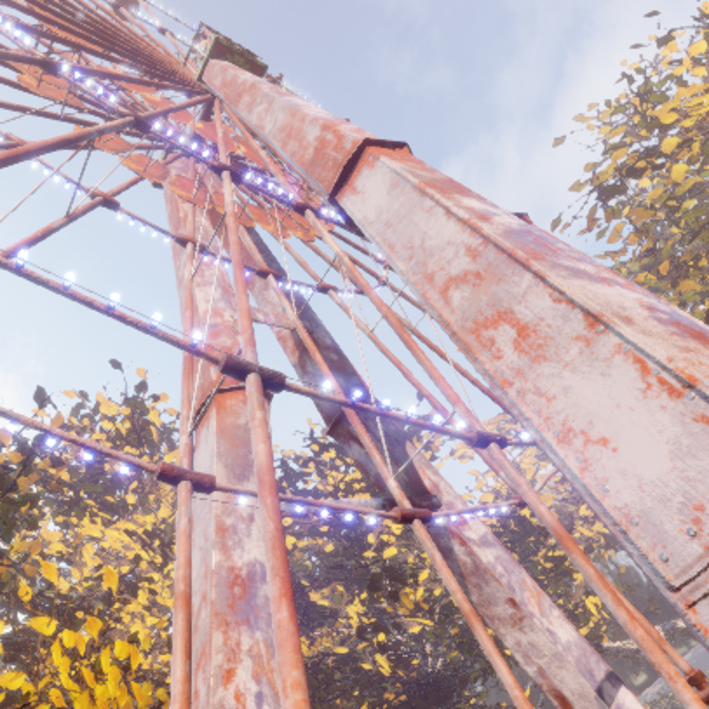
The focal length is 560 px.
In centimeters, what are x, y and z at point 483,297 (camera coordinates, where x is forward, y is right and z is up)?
(572, 123, 56)

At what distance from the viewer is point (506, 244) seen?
18.8 ft

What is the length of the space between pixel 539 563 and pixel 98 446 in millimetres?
33962

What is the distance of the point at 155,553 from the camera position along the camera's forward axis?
102 feet

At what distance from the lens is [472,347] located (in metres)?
5.57

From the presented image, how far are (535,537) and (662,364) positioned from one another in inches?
1667

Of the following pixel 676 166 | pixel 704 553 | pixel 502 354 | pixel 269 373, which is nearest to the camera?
pixel 704 553

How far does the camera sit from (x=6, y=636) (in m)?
27.7

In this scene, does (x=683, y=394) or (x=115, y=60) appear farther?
(x=115, y=60)

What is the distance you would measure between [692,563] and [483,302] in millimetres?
2938

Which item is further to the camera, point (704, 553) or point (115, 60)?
point (115, 60)

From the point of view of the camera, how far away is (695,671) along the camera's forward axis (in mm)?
11276

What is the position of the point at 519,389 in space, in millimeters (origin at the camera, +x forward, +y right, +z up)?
(4896, 1359, -297)

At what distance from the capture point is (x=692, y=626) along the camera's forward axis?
3.27 m

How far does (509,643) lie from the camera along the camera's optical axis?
13.5 meters

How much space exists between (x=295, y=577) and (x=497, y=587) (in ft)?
89.5

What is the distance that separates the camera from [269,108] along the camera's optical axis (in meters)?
13.4

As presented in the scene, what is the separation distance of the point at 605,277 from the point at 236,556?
6964mm

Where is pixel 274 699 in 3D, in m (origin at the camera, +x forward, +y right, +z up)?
(7.74, -1.17, -4.91)

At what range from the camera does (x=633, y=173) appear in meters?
29.1

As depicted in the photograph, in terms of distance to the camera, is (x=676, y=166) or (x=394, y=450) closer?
(x=394, y=450)

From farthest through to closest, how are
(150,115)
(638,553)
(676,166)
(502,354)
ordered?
(676,166)
(150,115)
(502,354)
(638,553)

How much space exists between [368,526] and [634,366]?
3552 cm
